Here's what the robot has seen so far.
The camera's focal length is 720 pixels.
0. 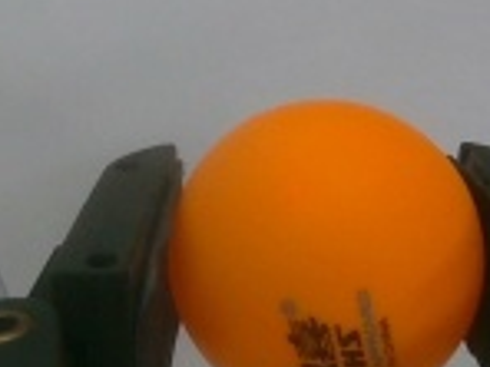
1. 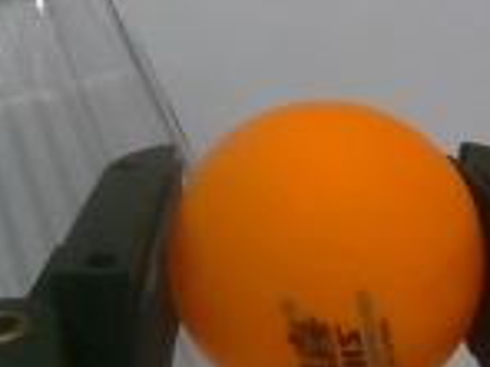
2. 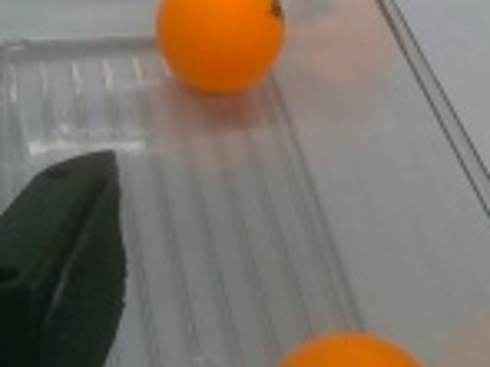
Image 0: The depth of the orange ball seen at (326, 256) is 7.4 cm.
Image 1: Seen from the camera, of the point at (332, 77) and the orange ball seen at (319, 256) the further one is the point at (332, 77).
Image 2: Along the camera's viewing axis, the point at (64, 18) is 24.9 cm out.
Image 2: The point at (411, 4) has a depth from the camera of 28.6 cm.
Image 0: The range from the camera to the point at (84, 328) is 7.3 cm.
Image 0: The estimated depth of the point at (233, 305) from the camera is 8.1 cm.
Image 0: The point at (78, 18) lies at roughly 26.0 cm from the camera.
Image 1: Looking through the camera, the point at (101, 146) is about 24.0 cm away.
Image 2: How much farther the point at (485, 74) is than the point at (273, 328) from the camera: 7.4 cm.
